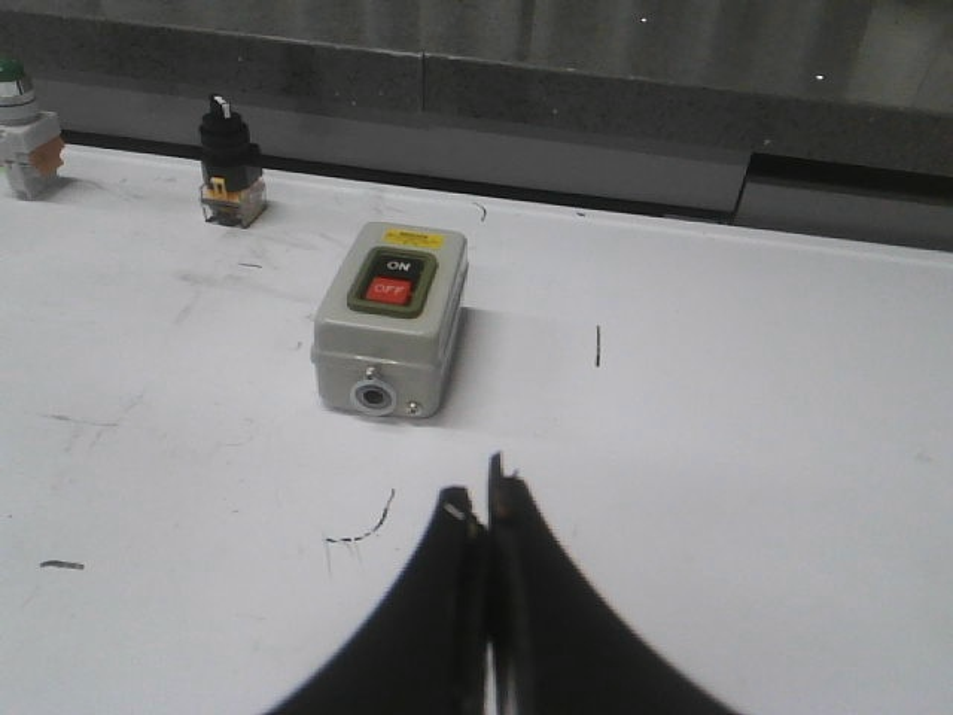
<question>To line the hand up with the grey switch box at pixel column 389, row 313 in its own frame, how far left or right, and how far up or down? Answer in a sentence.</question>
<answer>In the gripper frame, pointing the fingers straight at the grey switch box at pixel column 389, row 313 calls for a shift of 1.6 inches to the left and 1.2 inches down.</answer>
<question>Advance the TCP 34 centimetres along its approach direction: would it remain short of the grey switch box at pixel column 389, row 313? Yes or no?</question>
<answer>no</answer>
